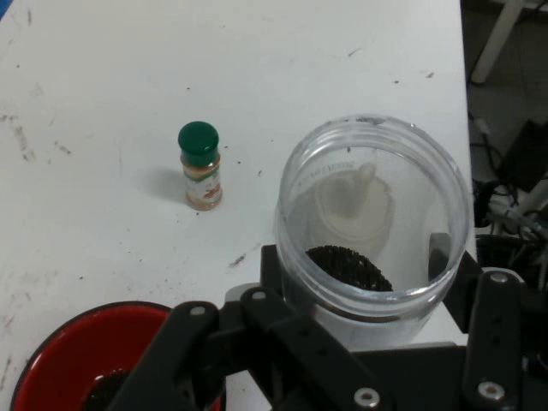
### Let me check the distance from point (39, 28) to point (153, 49). Report lengths in cm. Roughly is fine. Leave out the unit.
15

### the depth at point (153, 49) (cm)? Roughly is fine. Leave out the unit.
65

### Checking: how far is point (256, 184) from my camera right now (cm)? Roughly is fine. Leave out the unit.
56

### Need depth of point (19, 166) from the camera. Report lengths in cm. Roughly is fine. Leave out the unit.
55

### I'd like the distance from the camera to point (144, 208). Report lengths in cm. Roughly is fine. Leave out the unit.
54

### From this vantage point, how far off is point (39, 28) (cm)? Roughly is fine. Leave out the unit.
66

### camera to point (204, 181) distance pls
Report lengths in cm. Roughly is fine. Leave out the unit.
50

### What is the distance between the camera and point (181, 187) (cm)? Roughly is fine. Leave out the unit.
55

